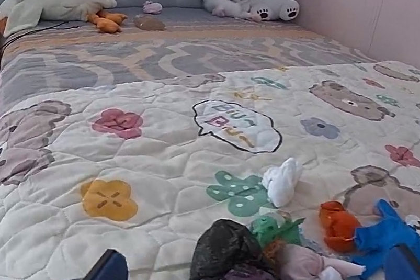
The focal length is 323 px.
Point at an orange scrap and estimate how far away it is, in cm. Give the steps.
Pixel: (337, 221)
Endpoints: (323, 231), (359, 221)
Size in the image = sqrt((359 - 323)**2 + (231 - 221)**2) = 37 px
Actual size ~ 4.3 cm
Depth = focal length * actual size / size in the image = 323 * 4.3 / 37 = 37.5 cm
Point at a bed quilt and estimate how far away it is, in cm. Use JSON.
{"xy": [161, 203], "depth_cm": 34.8}
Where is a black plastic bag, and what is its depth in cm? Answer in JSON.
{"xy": [227, 271], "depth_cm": 22.8}
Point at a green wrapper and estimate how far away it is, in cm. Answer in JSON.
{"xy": [274, 229], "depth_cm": 28.8}
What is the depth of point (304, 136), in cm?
57.1
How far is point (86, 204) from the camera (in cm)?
30.8
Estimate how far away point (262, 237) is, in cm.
27.6
